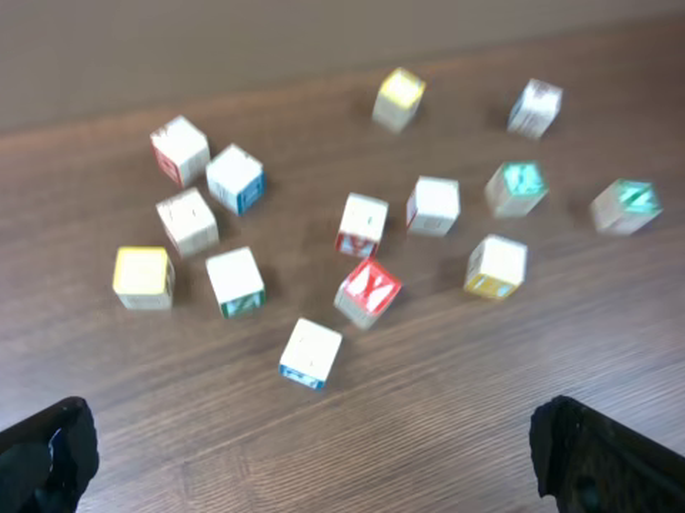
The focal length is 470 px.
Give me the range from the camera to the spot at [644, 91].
48.5cm
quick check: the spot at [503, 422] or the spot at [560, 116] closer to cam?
the spot at [503, 422]
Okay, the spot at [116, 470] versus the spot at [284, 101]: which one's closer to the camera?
the spot at [116, 470]
